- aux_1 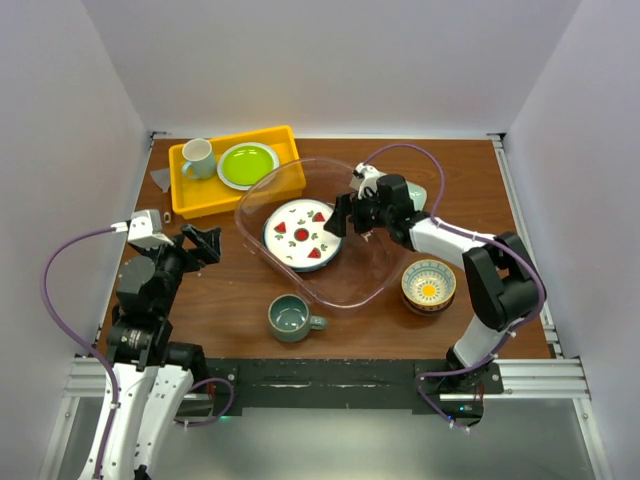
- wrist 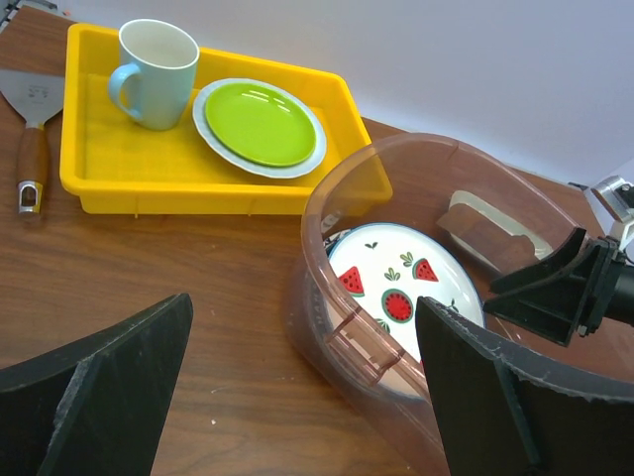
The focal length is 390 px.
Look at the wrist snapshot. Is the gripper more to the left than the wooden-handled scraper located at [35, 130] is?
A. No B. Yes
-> A. No
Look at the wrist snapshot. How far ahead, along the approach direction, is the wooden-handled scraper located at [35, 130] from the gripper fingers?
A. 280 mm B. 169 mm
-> A. 280 mm
